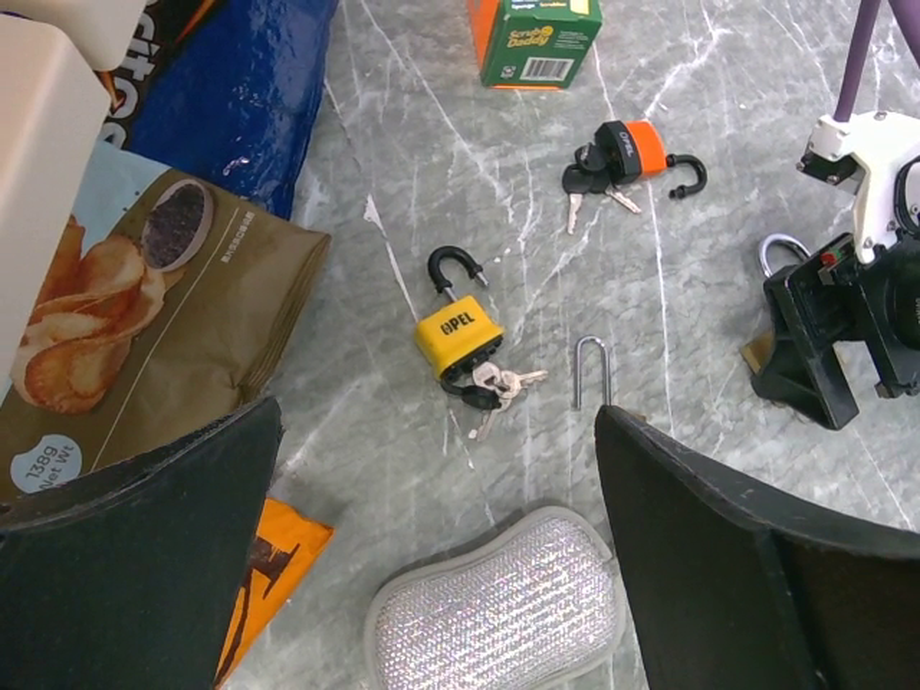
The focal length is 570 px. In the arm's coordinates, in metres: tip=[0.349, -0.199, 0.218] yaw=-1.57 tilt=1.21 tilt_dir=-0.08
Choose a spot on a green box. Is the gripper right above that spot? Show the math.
Green box: at (536, 40)
Going straight down, the gripper lands at: (377, 480)
Gap right in the picture: about 0.087 m
Gap up in the picture: about 0.296 m
Picture right, in the arm's axes = (cos(yaw), sin(yaw)) = (cos(-1.57), sin(-1.57)) = (0.001, -1.000)
Picture up, in the arm's axes = (-sin(yaw), cos(yaw)) = (1.000, 0.001)
Move = gap right * picture right + gap up * picture up = 0.087 * (0.001, -1.000) + 0.296 * (1.000, 0.001) = (0.296, -0.087) m
New position = tip + move = (0.349, -0.199) + (0.296, -0.087) = (0.645, -0.286) m
Length of the move = sqrt(0.296^2 + (-0.087)^2) = 0.309 m
Lined up (within 0.02 m)? 0.309 >= 0.02, so no
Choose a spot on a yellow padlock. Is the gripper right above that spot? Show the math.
Yellow padlock: at (460, 338)
Going straight down, the gripper lands at: (377, 480)
Gap right in the picture: about 0.043 m
Gap up in the picture: about 0.083 m
Picture right, in the arm's axes = (cos(yaw), sin(yaw)) = (cos(-1.57), sin(-1.57)) = (0.001, -1.000)
Picture up, in the arm's axes = (-sin(yaw), cos(yaw)) = (1.000, 0.001)
Move = gap right * picture right + gap up * picture up = 0.043 * (0.001, -1.000) + 0.083 * (1.000, 0.001) = (0.083, -0.043) m
New position = tip + move = (0.349, -0.199) + (0.083, -0.043) = (0.432, -0.242) m
Length of the move = sqrt(0.083^2 + (-0.043)^2) = 0.093 m
Lined up (within 0.02 m)? 0.093 >= 0.02, so no
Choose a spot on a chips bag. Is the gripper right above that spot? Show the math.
Chips bag: at (130, 316)
Going straight down, the gripper lands at: (377, 480)
Gap right in the picture: about -0.130 m
Gap up in the picture: about 0.068 m
Picture right, in the arm's axes = (cos(yaw), sin(yaw)) = (cos(-1.57), sin(-1.57)) = (0.001, -1.000)
Picture up, in the arm's axes = (-sin(yaw), cos(yaw)) = (1.000, 0.001)
Move = gap right * picture right + gap up * picture up = -0.130 * (0.001, -1.000) + 0.068 * (1.000, 0.001) = (0.068, 0.130) m
New position = tip + move = (0.349, -0.199) + (0.068, 0.130) = (0.417, -0.069) m
Length of the move = sqrt(0.068^2 + 0.130^2) = 0.147 m
Lined up (within 0.02 m)? 0.147 >= 0.02, so no
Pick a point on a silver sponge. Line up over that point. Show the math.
Silver sponge: at (496, 604)
Going straight down, the gripper lands at: (377, 480)
Gap right in the picture: about 0.070 m
Gap up in the picture: about -0.068 m
Picture right, in the arm's axes = (cos(yaw), sin(yaw)) = (cos(-1.57), sin(-1.57)) = (0.001, -1.000)
Picture up, in the arm's axes = (-sin(yaw), cos(yaw)) = (1.000, 0.001)
Move = gap right * picture right + gap up * picture up = 0.070 * (0.001, -1.000) + (-0.068) * (1.000, 0.001) = (-0.068, -0.070) m
New position = tip + move = (0.349, -0.199) + (-0.068, -0.070) = (0.281, -0.269) m
Length of the move = sqrt((-0.068)^2 + (-0.070)^2) = 0.098 m
Lined up before moving (within 0.02 m)? 0.098 >= 0.02, so no
